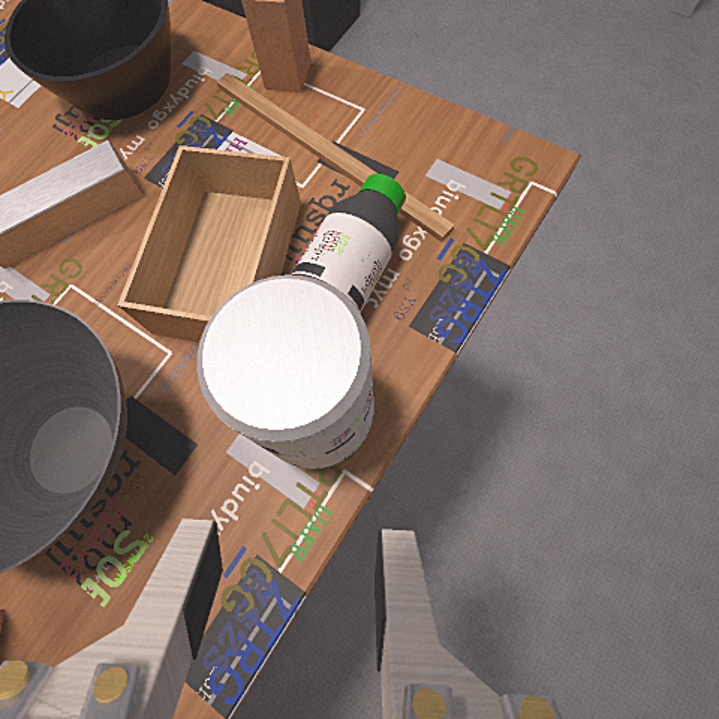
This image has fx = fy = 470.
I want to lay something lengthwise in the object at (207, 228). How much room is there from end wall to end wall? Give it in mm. 115
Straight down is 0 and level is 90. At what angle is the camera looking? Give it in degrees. 19
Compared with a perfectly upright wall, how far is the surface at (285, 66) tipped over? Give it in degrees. 0
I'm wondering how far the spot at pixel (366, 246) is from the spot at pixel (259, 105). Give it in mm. 183
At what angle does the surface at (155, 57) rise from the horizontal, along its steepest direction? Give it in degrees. 70
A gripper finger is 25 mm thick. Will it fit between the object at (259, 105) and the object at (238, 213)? Yes
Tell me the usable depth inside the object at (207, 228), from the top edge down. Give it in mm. 43
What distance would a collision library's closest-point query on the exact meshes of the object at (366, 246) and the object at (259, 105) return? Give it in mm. 6
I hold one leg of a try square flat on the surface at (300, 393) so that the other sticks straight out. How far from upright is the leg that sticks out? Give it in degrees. 0
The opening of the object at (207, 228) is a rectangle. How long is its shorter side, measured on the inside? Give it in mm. 72
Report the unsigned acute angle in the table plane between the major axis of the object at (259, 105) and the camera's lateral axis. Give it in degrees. 42
